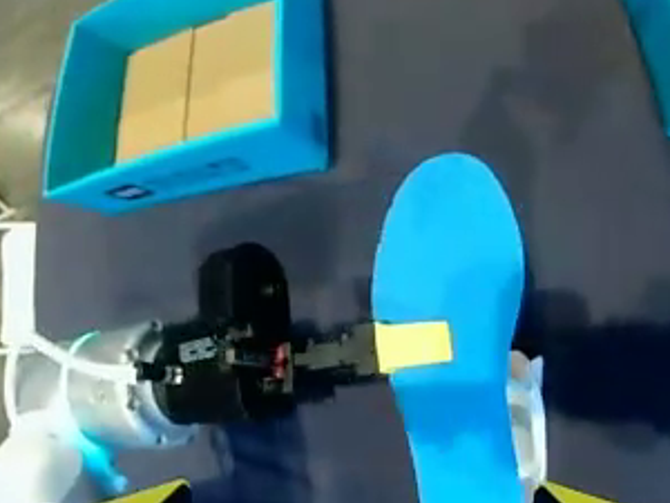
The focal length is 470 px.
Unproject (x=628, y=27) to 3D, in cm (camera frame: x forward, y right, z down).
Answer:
(46.6, 36.1, -30.2)

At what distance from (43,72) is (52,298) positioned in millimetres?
2124

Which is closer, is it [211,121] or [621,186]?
[621,186]

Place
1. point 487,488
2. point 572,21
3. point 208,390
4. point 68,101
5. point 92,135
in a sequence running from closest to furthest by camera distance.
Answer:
point 487,488, point 208,390, point 572,21, point 68,101, point 92,135

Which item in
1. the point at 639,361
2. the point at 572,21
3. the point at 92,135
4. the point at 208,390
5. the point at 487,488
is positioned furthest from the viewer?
the point at 92,135

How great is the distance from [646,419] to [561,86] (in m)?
0.39

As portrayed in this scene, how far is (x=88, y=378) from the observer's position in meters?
0.29

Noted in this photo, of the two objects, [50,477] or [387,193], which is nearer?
[50,477]

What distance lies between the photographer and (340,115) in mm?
574

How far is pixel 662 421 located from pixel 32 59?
313.5 centimetres

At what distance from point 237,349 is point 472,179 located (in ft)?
0.57

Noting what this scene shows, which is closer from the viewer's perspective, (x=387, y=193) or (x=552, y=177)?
(x=552, y=177)

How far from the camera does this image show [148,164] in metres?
0.50

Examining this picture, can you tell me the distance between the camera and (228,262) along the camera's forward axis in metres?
0.29

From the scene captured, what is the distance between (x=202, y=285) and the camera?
0.947 feet

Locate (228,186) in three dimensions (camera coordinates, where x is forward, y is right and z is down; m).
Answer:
(0.606, -0.139, -0.087)

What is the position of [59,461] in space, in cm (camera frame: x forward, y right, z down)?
(25.7, -19.2, 13.4)

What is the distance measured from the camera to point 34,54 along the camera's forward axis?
7.259ft

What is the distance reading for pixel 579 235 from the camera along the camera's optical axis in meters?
0.46

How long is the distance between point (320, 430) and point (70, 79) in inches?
24.22

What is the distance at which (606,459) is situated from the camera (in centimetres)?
41.5

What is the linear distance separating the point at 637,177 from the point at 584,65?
0.496 feet

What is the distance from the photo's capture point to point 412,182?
0.30m
